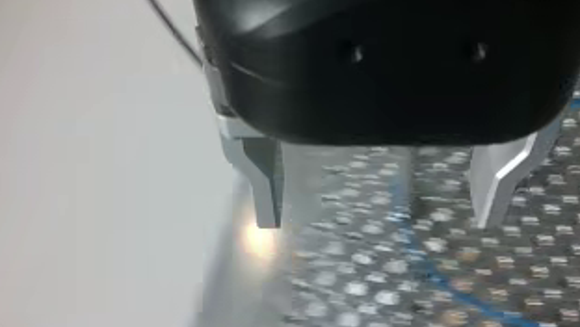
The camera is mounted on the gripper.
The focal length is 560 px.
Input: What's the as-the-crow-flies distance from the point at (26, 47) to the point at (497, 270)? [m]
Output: 0.372
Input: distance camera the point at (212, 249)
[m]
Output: 0.366
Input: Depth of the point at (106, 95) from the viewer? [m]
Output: 0.419
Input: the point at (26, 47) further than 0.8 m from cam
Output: Nope
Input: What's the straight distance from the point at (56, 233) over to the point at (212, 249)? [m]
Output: 0.108
